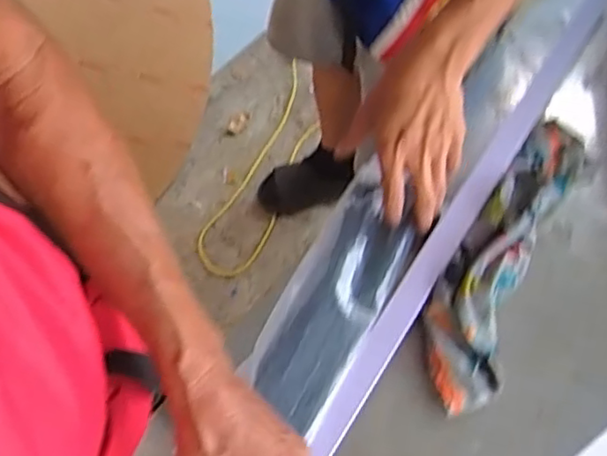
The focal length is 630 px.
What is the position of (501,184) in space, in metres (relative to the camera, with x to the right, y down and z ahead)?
(0.189, -0.041, 0.605)

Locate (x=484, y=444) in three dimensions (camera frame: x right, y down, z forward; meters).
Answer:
(0.154, 0.184, 0.538)

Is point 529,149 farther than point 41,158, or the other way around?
point 529,149

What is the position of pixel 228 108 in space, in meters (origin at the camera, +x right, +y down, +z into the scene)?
(-0.199, -0.314, 1.675)

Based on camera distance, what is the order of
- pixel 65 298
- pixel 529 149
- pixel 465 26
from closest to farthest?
pixel 65 298 → pixel 465 26 → pixel 529 149

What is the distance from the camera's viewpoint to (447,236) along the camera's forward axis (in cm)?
60.6

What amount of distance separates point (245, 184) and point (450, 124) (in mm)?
1036

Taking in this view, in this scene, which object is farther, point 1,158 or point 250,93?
point 250,93

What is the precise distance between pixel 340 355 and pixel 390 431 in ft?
0.255

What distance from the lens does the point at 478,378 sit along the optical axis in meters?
0.543

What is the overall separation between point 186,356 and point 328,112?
104.4cm

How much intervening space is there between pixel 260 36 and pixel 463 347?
133.6cm

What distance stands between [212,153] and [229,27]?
0.397m

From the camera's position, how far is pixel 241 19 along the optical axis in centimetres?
173.8

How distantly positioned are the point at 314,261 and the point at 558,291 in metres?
0.230

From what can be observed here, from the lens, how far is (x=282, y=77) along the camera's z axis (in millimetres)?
1693

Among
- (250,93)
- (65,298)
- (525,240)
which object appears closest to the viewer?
(65,298)

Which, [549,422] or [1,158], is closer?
[1,158]

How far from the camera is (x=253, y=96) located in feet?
5.526

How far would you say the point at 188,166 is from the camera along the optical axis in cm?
156.8

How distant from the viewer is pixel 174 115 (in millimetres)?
1441

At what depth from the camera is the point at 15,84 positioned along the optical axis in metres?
0.349

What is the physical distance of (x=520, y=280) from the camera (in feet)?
1.888
